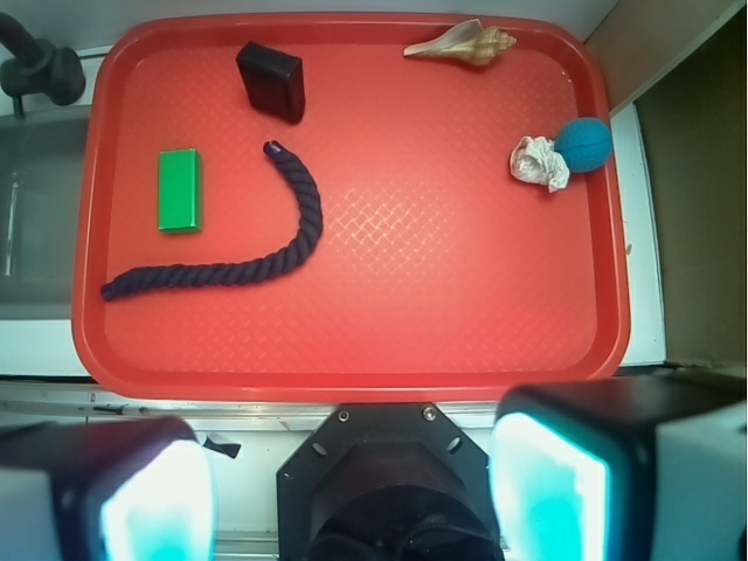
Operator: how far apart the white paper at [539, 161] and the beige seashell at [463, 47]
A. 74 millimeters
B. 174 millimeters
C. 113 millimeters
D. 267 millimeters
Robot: C. 113 millimeters
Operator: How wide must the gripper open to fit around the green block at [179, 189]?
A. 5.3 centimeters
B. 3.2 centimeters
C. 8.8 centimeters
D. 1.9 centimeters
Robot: B. 3.2 centimeters
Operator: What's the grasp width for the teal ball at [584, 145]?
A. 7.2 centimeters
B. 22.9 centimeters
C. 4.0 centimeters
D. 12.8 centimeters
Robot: C. 4.0 centimeters
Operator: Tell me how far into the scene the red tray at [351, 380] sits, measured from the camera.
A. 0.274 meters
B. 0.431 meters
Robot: A. 0.274 meters
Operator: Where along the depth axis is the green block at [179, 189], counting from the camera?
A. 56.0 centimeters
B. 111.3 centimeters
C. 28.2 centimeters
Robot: C. 28.2 centimeters
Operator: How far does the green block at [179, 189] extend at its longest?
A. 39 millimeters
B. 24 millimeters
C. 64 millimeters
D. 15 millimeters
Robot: C. 64 millimeters
